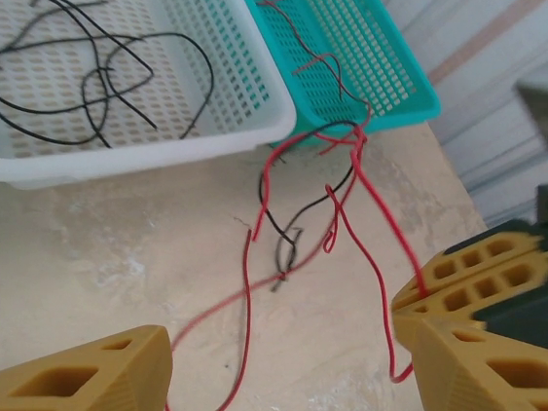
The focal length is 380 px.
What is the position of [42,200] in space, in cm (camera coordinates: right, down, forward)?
(-19.1, -0.4, 31.5)

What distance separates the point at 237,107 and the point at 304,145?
0.132 m

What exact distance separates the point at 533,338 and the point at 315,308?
29.0cm

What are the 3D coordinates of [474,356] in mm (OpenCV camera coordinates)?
(38, 28, 70)

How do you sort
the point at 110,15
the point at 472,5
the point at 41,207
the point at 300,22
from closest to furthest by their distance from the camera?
the point at 41,207 → the point at 110,15 → the point at 300,22 → the point at 472,5

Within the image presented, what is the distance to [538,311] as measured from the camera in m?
0.123

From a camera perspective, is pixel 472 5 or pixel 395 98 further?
pixel 472 5

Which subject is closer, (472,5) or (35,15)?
(35,15)

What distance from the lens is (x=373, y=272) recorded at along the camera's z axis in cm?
46.9

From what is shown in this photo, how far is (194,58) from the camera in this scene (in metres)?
0.424

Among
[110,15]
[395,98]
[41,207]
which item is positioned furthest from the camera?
[395,98]

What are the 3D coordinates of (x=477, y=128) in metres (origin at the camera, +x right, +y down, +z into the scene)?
(0.379, -0.144, 0.689)

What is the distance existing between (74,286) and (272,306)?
178mm

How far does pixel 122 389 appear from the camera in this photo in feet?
0.233

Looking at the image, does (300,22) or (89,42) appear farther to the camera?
(300,22)

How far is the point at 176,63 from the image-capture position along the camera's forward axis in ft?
1.423

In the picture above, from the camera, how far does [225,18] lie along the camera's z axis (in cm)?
38.8

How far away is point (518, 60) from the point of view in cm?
61.5

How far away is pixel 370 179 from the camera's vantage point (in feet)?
1.769

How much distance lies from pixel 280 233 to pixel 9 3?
13.69 inches

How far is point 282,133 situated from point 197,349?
0.660 ft

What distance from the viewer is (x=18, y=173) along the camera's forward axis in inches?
8.54

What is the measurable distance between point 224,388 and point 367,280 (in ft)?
0.705
